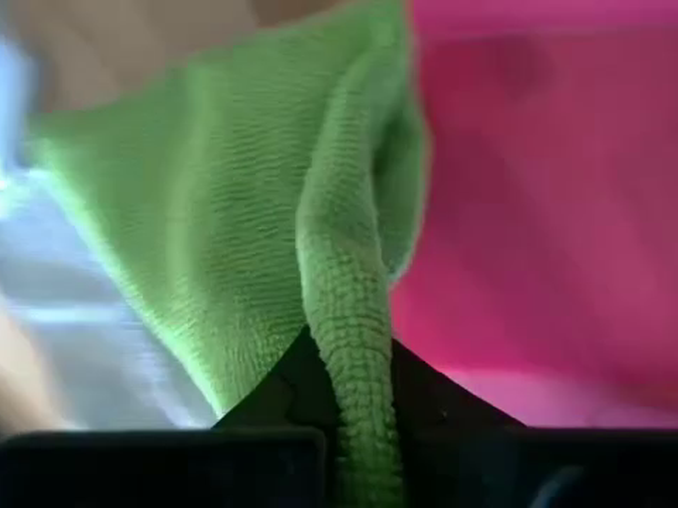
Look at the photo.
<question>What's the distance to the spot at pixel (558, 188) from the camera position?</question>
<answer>20.0 centimeters</answer>
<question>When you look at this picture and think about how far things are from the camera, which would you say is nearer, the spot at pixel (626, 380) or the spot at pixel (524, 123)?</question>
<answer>the spot at pixel (524, 123)</answer>
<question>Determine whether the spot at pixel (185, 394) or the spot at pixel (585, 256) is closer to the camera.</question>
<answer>the spot at pixel (585, 256)</answer>
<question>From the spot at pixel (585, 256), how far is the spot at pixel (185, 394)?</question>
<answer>22.6 centimeters</answer>
